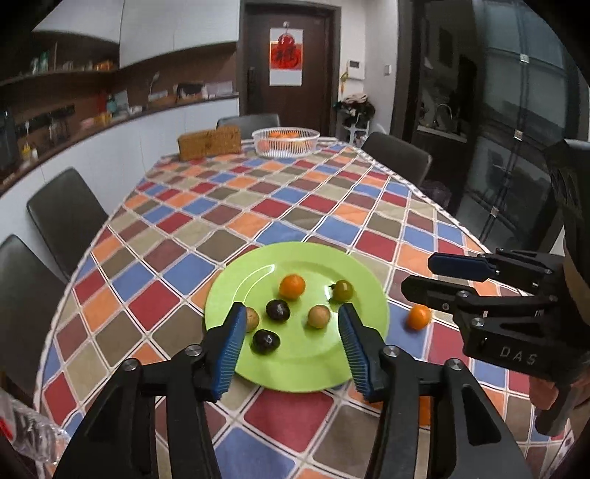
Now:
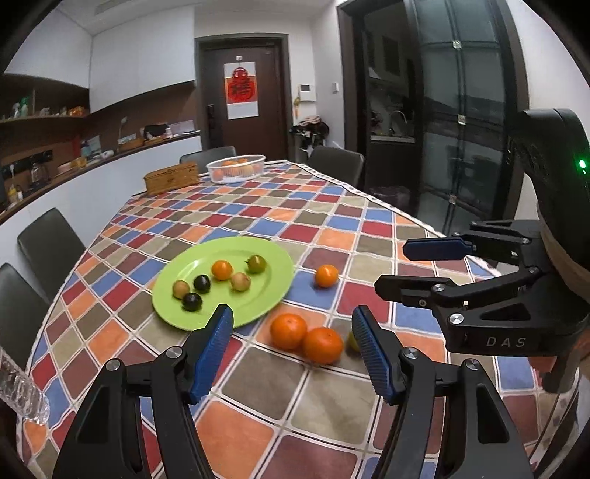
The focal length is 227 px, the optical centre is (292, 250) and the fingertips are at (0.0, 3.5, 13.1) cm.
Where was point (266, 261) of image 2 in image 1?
[354, 287]
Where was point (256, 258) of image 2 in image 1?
[343, 283]
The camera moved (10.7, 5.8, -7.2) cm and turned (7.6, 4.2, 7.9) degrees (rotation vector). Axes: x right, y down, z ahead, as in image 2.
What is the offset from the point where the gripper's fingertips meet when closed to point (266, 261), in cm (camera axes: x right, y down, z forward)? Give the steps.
Match in image 1: (354, 287)
Lens distortion: small
With the camera's turn undone = (354, 287) rotated by (-7.6, -4.2, -7.9) degrees = (345, 310)
Parallax in x = 345 - 266 = 79 px
Pixels from centre = 345 - 292 = 53 px
Depth = (focal length * move right - pixels from centre * move ahead) / parallax = (227 * 10.7 - 53 * (-7.2)) / 79 = (2428.9 - (-381.6)) / 79 = 2810.5 / 79 = 35.6 cm
Right of the camera = (x - centre x) * depth / focal length = (266 - 292) * 35.6 / 227 = -4.1 cm
Down from the camera = (y - centre y) * depth / focal length = (261 - 250) * 35.6 / 227 = 1.7 cm
From the fingertips = (right, down, depth) - fingertips = (-4.1, 1.7, 35.6) - (0.0, 3.5, 13.1) = (-4.1, -1.8, 22.5) cm
Would the fingertips close on that exact spot? no
